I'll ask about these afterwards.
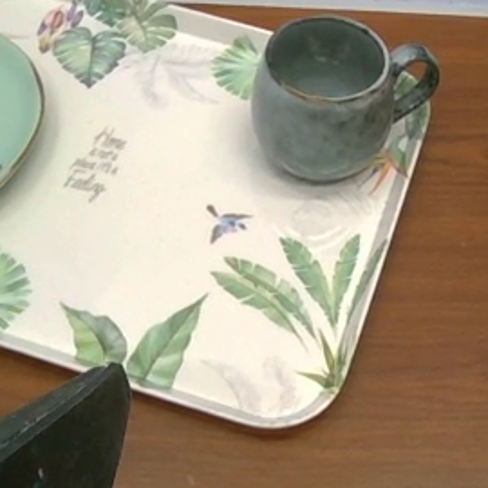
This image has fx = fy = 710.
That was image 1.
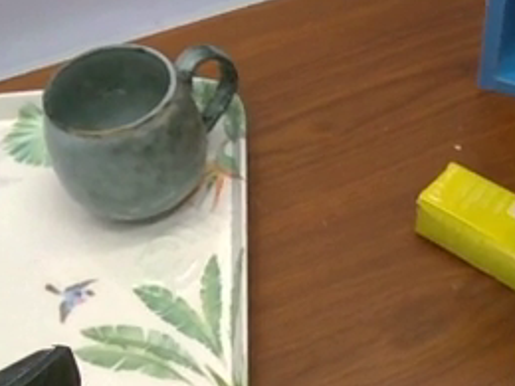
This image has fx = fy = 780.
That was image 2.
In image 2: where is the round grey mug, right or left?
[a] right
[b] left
b
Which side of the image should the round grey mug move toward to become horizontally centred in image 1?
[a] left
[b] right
a
